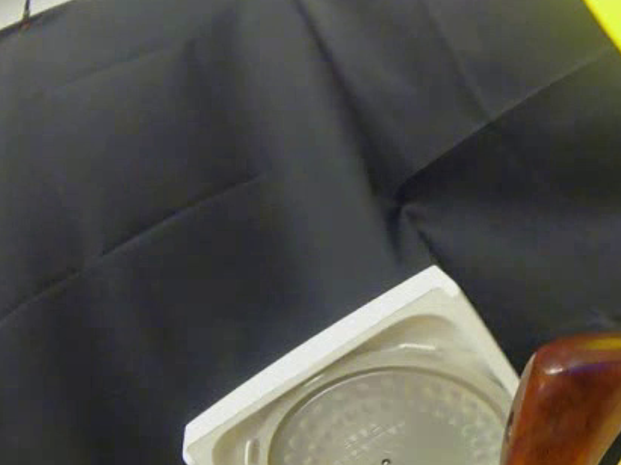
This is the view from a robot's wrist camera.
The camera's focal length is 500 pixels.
(1) What's the front-to-back distance from the spot at (x=488, y=68) to the spot at (x=265, y=270), relative to the camera?
a: 0.37 metres
b: 0.20 metres
Solution: a
(2) Tell me the distance from the camera to the spot at (x=535, y=44).
a: 1.13 metres
b: 0.59 metres
c: 4.15 metres
d: 2.17 metres
Solution: b
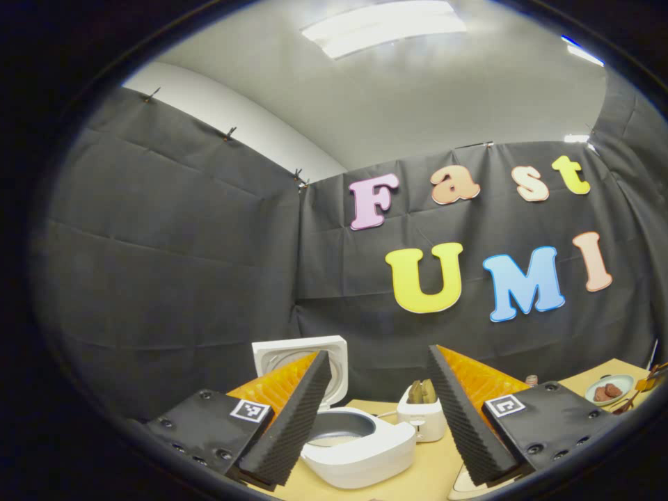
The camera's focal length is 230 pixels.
(3) What's the front-to-back distance from the spot at (x=184, y=252) to the spot at (x=339, y=113), relative to the camera?
a: 1.02 metres
b: 1.49 metres
Solution: b
(4) Tell me the distance from the camera to the spot at (x=266, y=401).
a: 0.13 metres
b: 0.08 metres
c: 0.20 metres
d: 0.31 metres
Solution: b
